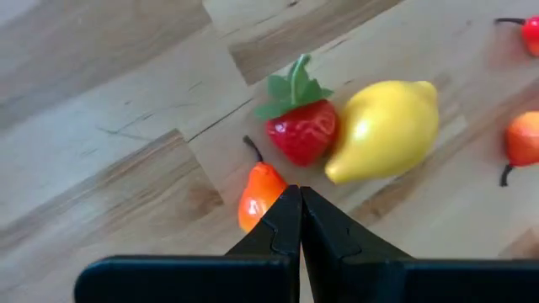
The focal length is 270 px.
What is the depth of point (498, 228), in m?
0.19
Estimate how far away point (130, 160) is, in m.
0.12
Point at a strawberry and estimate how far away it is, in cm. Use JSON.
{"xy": [300, 114], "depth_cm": 11.5}
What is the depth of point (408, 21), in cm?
15.4
